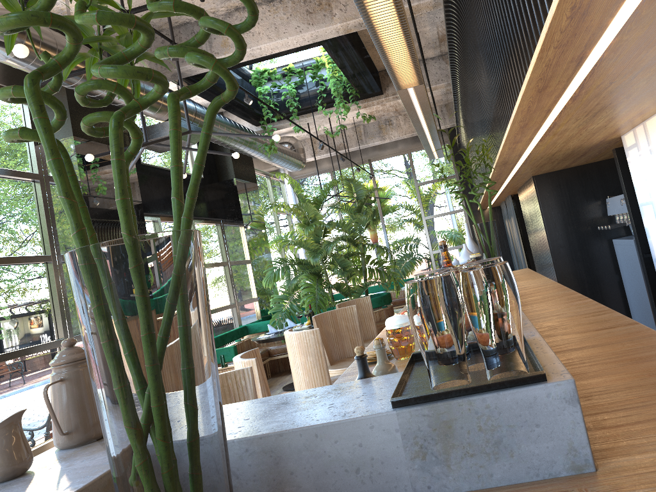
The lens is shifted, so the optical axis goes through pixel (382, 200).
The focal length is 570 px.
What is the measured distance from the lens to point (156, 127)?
6.55m

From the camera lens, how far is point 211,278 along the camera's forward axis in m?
8.86

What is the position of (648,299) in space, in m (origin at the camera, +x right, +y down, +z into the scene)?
(2.64, 0.98, 5.63)

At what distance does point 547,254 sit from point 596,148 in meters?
2.10

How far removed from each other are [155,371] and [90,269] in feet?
0.57

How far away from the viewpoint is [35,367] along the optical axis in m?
5.10

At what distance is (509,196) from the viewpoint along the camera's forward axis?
31.5ft

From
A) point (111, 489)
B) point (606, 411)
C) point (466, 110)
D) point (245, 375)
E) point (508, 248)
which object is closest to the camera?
point (111, 489)

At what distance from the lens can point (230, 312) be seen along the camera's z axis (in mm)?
9294

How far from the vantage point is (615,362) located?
61.0 inches

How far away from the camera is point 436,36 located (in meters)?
8.34

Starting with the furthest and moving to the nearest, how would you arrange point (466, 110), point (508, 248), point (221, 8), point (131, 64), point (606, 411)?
point (508, 248) → point (466, 110) → point (221, 8) → point (606, 411) → point (131, 64)

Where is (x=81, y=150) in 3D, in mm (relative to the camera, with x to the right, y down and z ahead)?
(-3030, -506, 5719)

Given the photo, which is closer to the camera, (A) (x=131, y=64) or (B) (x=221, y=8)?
(A) (x=131, y=64)

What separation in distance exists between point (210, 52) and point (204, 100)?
2.85 metres

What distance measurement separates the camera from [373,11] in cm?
200

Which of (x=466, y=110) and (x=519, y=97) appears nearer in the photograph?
(x=519, y=97)

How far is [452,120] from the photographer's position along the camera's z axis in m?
12.5

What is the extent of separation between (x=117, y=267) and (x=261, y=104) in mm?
8144

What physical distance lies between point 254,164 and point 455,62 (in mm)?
6210

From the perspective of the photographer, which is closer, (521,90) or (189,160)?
(521,90)

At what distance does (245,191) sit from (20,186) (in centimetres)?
464

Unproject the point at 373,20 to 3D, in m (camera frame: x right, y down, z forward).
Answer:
(-0.03, -0.66, 2.07)
